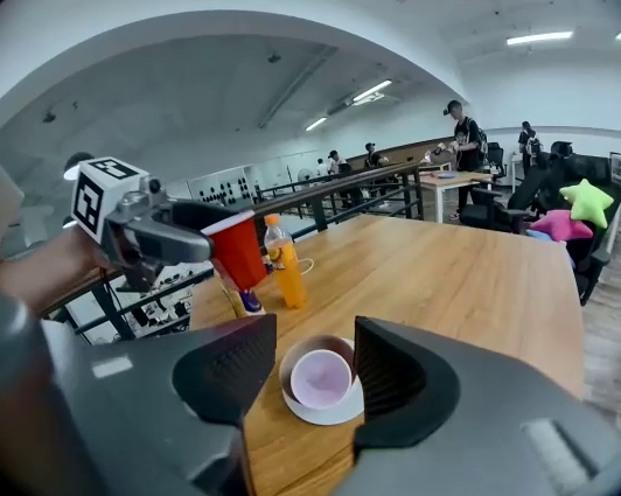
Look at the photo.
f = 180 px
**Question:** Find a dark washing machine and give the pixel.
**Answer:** Can't see any dark washing machine.

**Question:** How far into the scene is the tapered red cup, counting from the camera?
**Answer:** Approximately 170mm.

